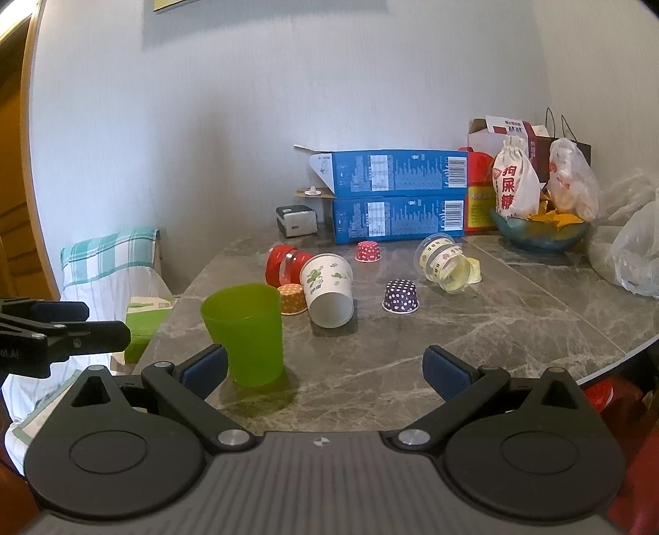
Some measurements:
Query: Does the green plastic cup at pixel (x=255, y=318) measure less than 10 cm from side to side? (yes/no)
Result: yes
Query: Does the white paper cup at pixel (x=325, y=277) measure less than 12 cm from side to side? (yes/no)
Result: yes
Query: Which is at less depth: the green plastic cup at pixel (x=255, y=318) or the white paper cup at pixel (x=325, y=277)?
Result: the green plastic cup
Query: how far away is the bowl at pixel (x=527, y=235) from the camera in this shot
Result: around 50.2 cm
